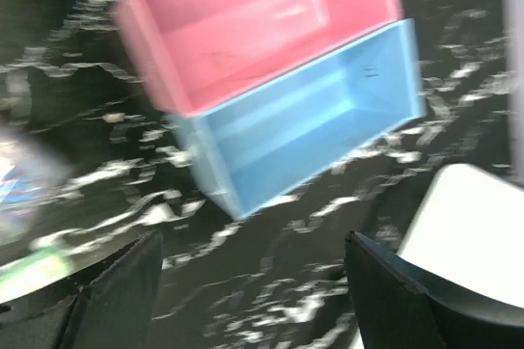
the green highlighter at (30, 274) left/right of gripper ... left
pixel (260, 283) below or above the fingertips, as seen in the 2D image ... below
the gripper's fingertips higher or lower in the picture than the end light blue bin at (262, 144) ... lower
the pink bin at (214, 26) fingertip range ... 194mm
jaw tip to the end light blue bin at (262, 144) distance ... 178mm
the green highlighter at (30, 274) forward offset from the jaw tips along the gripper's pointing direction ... 45mm
